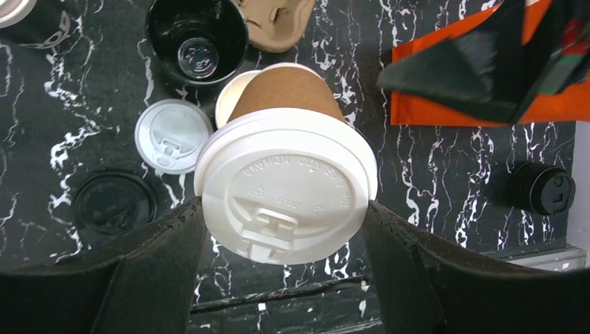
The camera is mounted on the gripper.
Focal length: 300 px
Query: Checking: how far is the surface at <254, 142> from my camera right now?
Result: Depth: 4.6in.
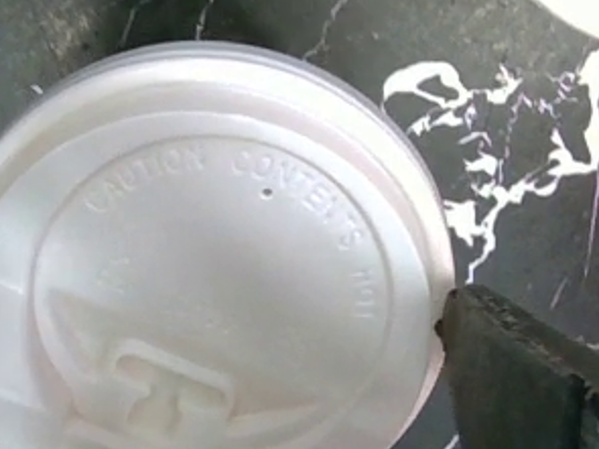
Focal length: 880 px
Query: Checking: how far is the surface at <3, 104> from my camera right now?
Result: Depth: 9.0in.
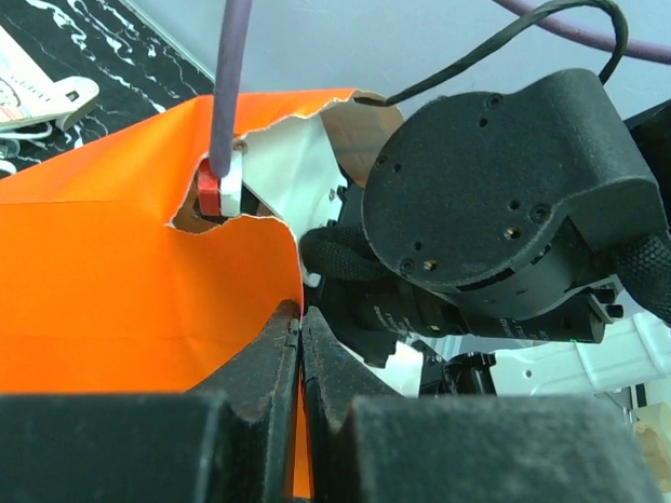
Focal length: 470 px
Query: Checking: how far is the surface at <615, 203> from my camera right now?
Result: Depth: 4.6in.
